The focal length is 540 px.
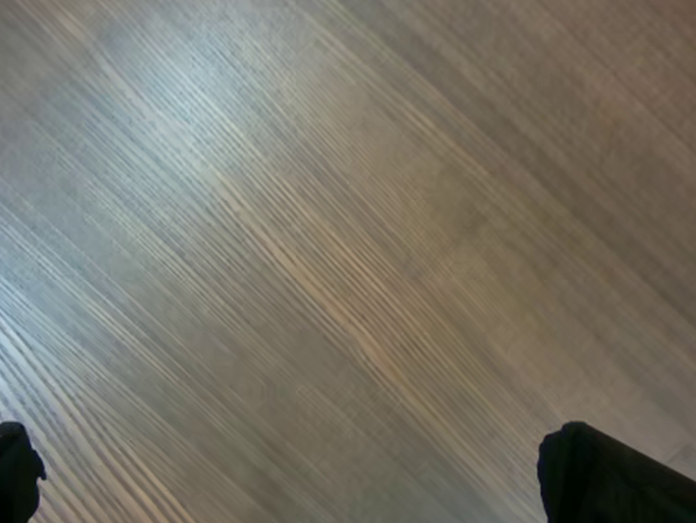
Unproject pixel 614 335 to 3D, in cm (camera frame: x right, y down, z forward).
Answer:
(14.2, 4.0, 30.2)

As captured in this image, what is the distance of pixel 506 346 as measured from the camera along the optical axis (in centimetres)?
29.6

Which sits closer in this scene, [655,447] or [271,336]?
[271,336]

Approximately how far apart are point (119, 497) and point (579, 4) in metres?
0.361

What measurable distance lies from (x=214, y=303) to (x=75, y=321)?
0.074 metres

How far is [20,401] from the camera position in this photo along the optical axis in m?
0.268

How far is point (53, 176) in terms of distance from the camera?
0.882ft

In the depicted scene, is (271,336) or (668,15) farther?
(668,15)

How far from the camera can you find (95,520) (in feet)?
0.895

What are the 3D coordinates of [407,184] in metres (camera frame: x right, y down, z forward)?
(0.031, -0.041, 0.289)

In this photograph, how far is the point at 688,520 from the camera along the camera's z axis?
0.068 metres

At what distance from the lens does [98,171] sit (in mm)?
271

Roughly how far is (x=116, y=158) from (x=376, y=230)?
0.467 feet

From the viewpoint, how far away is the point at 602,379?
0.989 ft

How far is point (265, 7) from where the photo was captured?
0.281 m

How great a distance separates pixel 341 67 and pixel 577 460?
0.786 ft

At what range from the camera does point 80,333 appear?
0.271 m

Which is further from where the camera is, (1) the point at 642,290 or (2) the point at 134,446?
(1) the point at 642,290

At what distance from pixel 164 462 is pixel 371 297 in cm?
14.0

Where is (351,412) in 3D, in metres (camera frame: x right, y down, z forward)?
(0.001, 0.080, 0.287)

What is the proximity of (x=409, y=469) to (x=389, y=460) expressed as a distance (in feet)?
0.038
